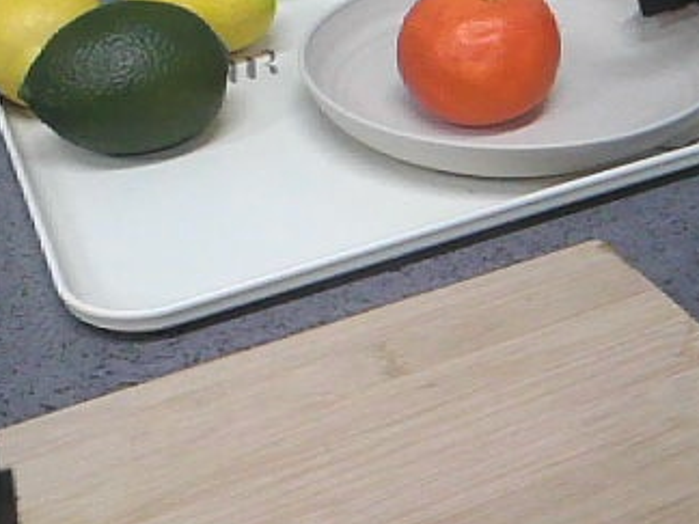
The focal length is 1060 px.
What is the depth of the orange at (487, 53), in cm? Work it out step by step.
Real size ≈ 7.0 cm
Edge pixels: (400, 28), (555, 74)
Size in the image = √((555 - 400)² + (74 - 28)²) = 162 px
Depth = focal length · real size / size in the image = 1060 · 7.0 / 162 = 45.8 cm
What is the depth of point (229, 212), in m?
0.433
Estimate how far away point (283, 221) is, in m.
0.427
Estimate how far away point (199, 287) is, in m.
0.391
